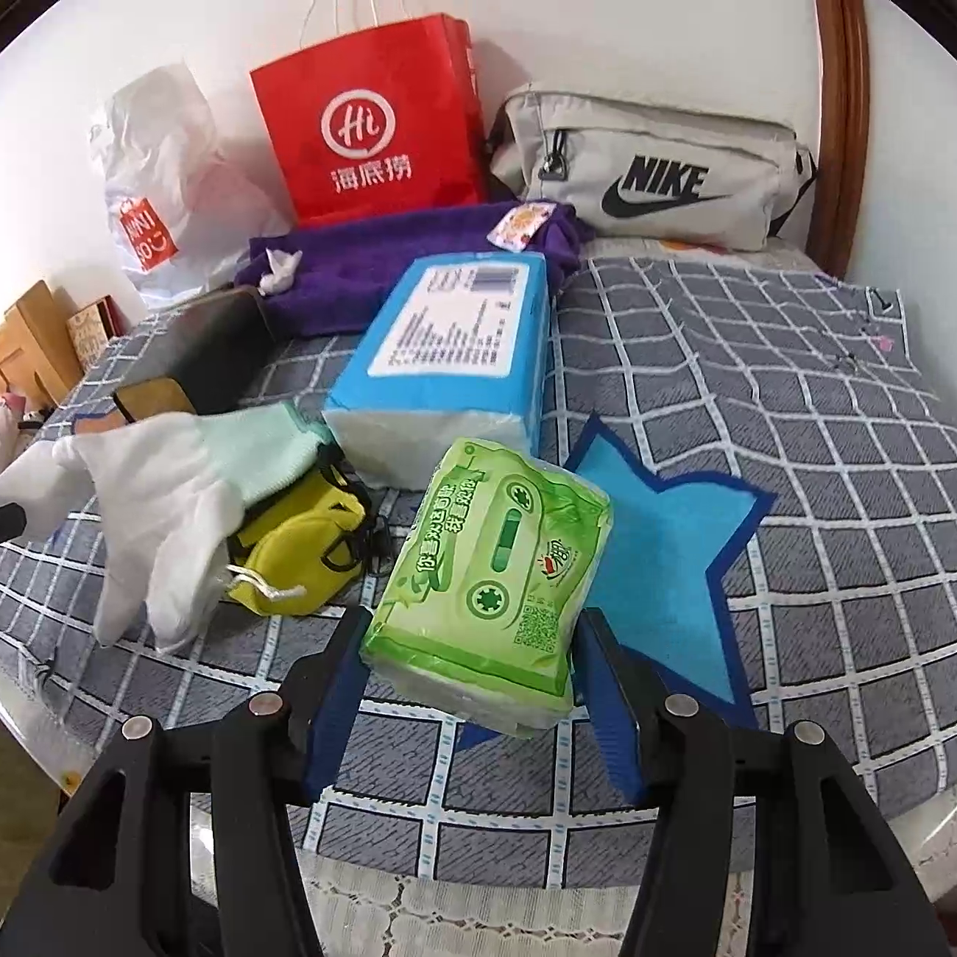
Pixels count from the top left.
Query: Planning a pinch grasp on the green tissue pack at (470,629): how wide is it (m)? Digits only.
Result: 0.048
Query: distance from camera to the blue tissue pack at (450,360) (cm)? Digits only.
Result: 19.3
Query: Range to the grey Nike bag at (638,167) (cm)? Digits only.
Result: 34.5
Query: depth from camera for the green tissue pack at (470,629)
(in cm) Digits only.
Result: 10.5
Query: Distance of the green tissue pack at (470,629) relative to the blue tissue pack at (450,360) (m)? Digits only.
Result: 0.128
